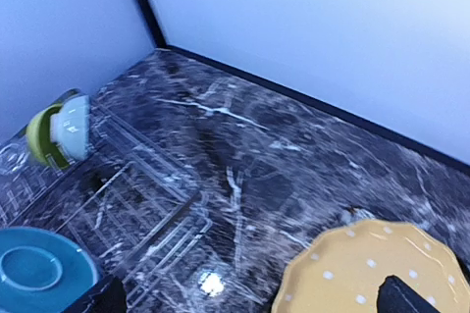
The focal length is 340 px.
Input: State the lateral offset of the yellow plate seen at <324, 305> with respect to the gripper tips. I need it in centimetres. A rough figure will do.
Output: right by 7 centimetres
Input: Left of the end effector or right of it, where's the blue plate seen at <19, 278>?
Output: left
Input: how far ahead along the gripper direction is the blue plate seen at <19, 278>
I need it in centimetres. A rough figure will do.
Output: 13 centimetres
Input: To center the gripper's aim on the yellow plate seen at <324, 305>, which vertical direction in the camera picture?
Output: down
Input: How big a vertical shift, in the gripper frame, aims the gripper at the blue plate seen at <19, 278> (centimetres)? A rough figure will do.
Output: down by 20 centimetres
